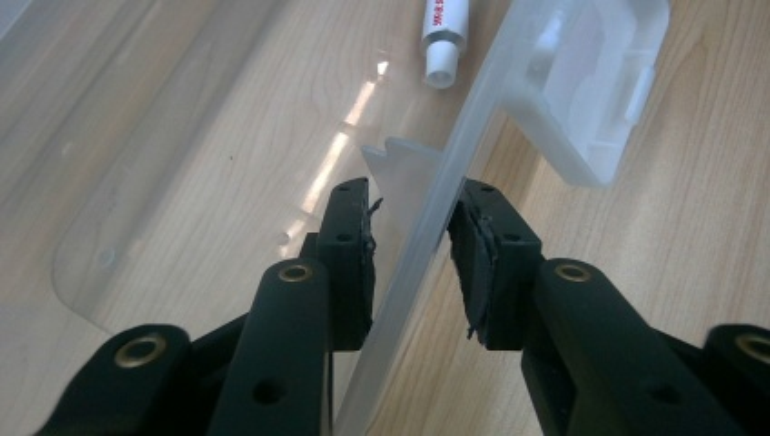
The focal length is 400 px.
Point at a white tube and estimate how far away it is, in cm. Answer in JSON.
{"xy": [445, 24], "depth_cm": 17.3}
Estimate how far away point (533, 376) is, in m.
0.074
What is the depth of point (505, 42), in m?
0.072
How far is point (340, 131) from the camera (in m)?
0.191
